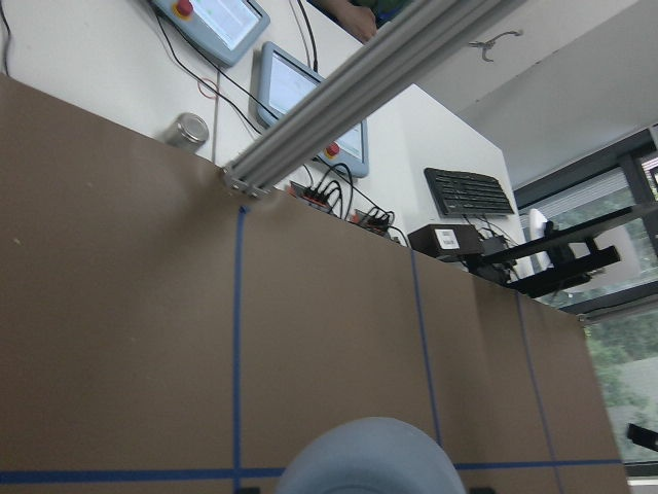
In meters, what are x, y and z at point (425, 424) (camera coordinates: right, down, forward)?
(0.162, 0.295, 0.803)

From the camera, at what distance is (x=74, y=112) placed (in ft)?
1.859

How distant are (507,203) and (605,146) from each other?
5.366ft

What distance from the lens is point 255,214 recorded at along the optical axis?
0.706 metres

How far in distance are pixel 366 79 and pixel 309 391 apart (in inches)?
16.26

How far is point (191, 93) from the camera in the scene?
83.8 centimetres

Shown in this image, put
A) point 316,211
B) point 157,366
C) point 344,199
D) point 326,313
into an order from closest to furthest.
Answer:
point 157,366 < point 326,313 < point 316,211 < point 344,199

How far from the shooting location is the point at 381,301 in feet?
2.747

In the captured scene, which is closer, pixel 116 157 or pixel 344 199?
pixel 116 157

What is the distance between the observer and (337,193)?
3.257 ft

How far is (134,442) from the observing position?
1.597 feet

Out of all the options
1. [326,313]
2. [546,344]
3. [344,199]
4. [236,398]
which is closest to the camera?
[236,398]

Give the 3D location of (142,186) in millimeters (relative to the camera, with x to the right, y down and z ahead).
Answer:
(-232, -77, 594)

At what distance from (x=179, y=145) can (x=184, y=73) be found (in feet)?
0.555

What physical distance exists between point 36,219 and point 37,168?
0.197 ft

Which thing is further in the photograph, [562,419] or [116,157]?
[562,419]

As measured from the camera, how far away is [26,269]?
475 mm

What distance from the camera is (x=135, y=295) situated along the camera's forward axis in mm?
541

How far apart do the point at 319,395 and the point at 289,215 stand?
276 millimetres

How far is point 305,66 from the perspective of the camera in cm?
106.1

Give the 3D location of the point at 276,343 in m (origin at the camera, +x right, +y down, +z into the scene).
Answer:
(-0.072, 0.129, 0.652)

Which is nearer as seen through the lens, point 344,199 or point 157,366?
point 157,366
